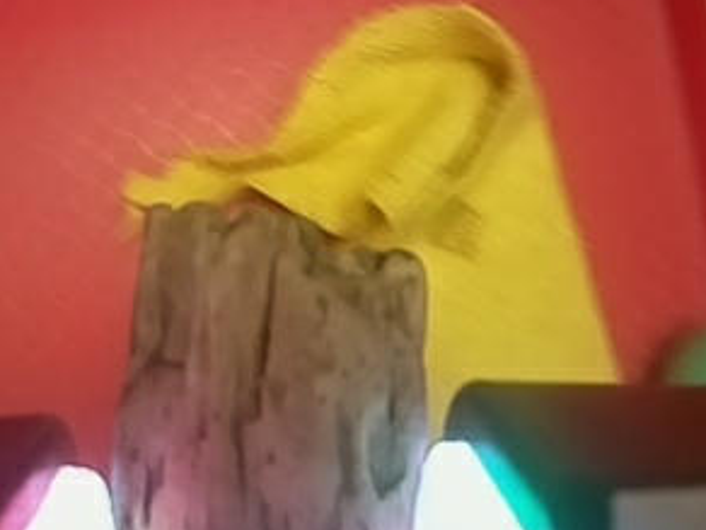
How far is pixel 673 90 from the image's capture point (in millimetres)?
246

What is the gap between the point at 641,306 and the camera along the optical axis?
0.822ft

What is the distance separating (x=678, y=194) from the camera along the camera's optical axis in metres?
0.250

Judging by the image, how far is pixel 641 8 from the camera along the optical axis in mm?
242

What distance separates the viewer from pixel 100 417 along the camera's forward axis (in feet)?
0.717

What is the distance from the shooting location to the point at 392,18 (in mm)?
214

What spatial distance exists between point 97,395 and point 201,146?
74 mm

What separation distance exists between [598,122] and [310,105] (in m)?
0.088

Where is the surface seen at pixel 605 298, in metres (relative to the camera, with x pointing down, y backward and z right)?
(0.010, -0.247, 0.074)

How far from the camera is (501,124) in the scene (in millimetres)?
221

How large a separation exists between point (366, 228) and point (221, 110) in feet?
0.171

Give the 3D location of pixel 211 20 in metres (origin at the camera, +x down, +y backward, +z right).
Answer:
(-0.068, -0.215, -0.038)

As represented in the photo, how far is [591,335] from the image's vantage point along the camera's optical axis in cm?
24.1

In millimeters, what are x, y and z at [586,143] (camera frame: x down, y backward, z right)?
(-35, -243, 69)

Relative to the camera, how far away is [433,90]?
0.216m
